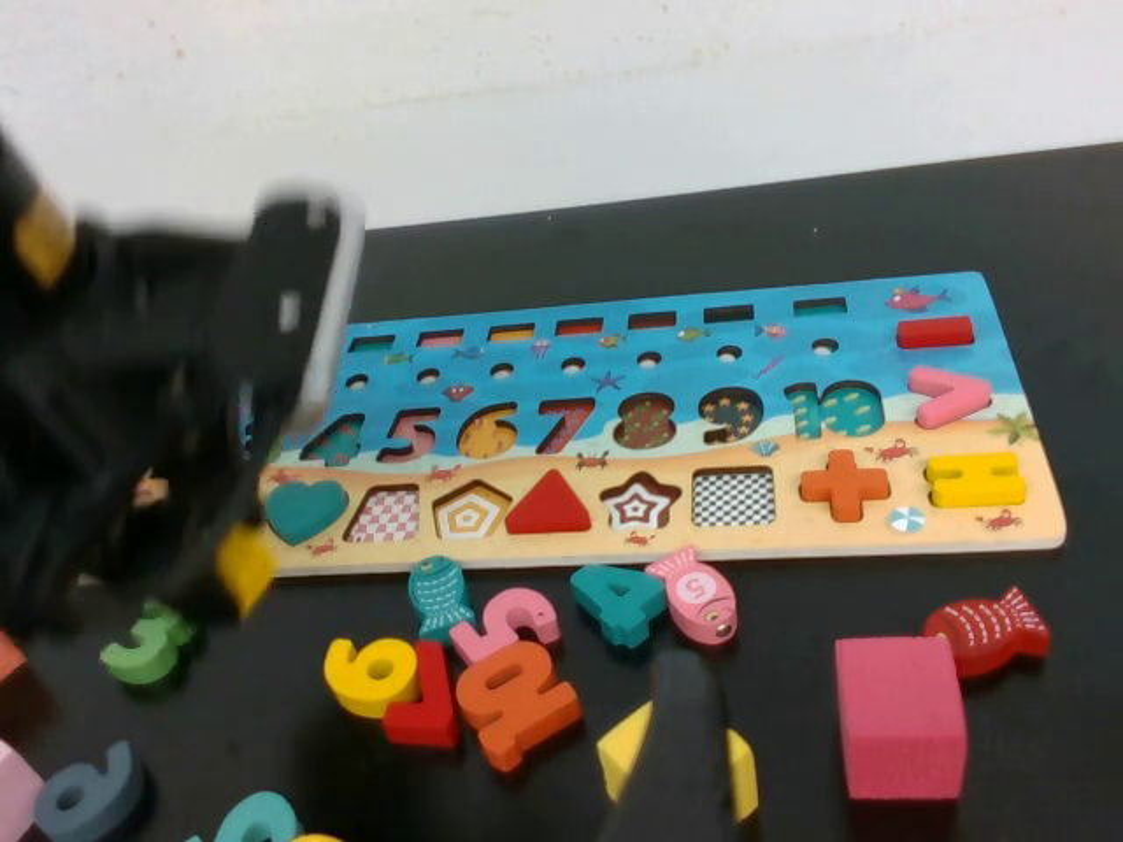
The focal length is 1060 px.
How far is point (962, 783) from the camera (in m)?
0.308
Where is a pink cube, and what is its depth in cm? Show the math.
Location: (902, 720)
Edges: (899, 637), (904, 798)
Apparent size = √((904 - 899)² + (798 - 637)²) = 161 px
Physical size ≈ 4.5 cm
Distance from the camera = focal length × physical size / apparent size = 1060 × 4.5 / 161 = 29.6 cm
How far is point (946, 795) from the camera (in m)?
0.302
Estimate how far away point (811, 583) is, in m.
0.371
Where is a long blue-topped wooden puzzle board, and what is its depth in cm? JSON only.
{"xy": [679, 420], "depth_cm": 42.7}
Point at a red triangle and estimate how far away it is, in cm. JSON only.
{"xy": [551, 507], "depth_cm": 40.5}
